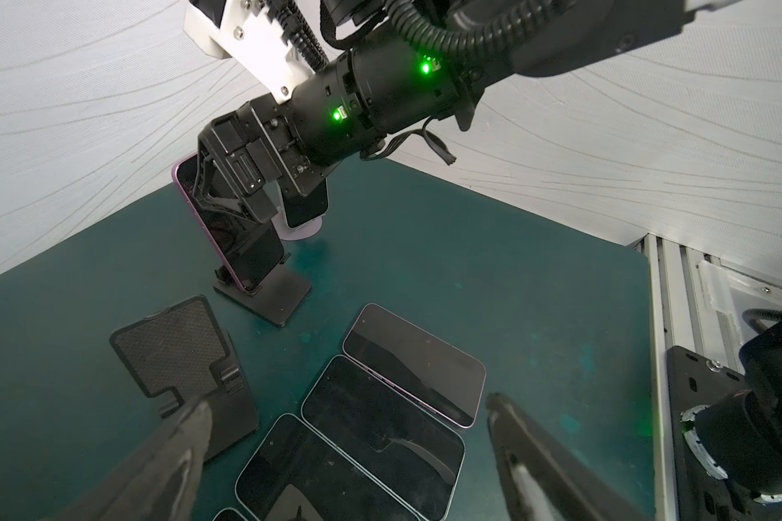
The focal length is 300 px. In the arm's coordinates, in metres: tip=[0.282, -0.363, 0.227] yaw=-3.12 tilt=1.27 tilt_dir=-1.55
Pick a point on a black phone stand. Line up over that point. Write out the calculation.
Black phone stand: pixel (277, 296)
Going straight down, the gripper lands at: (338, 513)
Error right in the picture ≈ -0.079 m
Error up in the picture ≈ 0.195 m
Picture right, in the arm's axes = (cos(yaw), sin(yaw)) = (cos(-3.12), sin(-3.12)) = (-1.000, -0.022)
Picture up, in the arm's axes = (-sin(yaw), cos(yaw)) = (0.022, -1.000)
Move = error right · picture right + error up · picture up = -0.079 · (-1.000, -0.022) + 0.195 · (0.022, -1.000) = (0.083, -0.193) m
Target = tip + move = (0.282, -0.363) + (0.083, -0.193) = (0.365, -0.556) m
Distance to move = √(0.083² + (-0.193)²) = 0.210 m
Lined up before the move (within 0.02 m)? 0.210 ≥ 0.02, so no
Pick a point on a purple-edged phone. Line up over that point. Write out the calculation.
Purple-edged phone: pixel (247, 244)
Going straight down, the gripper lands at: (338, 513)
Error right in the picture ≈ -0.103 m
Error up in the picture ≈ 0.202 m
Picture right, in the arm's axes = (cos(yaw), sin(yaw)) = (cos(-3.12), sin(-3.12)) = (-1.000, -0.022)
Picture up, in the arm's axes = (-sin(yaw), cos(yaw)) = (0.022, -1.000)
Move = error right · picture right + error up · picture up = -0.103 · (-1.000, -0.022) + 0.202 · (0.022, -1.000) = (0.107, -0.200) m
Target = tip + move = (0.282, -0.363) + (0.107, -0.200) = (0.389, -0.563) m
Distance to move = √(0.107² + (-0.200)²) = 0.227 m
Lined up before the move (within 0.02 m)? 0.227 ≥ 0.02, so no
